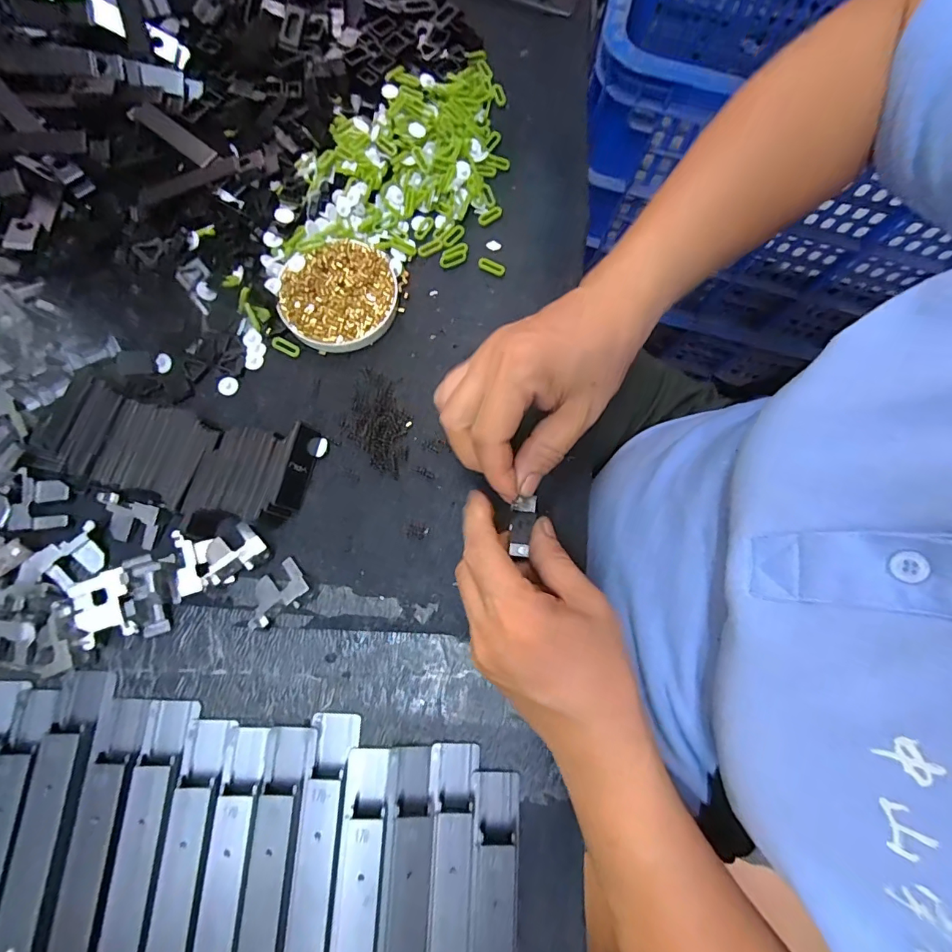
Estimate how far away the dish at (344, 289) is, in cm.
31.7
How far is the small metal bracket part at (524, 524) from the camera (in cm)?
26.7
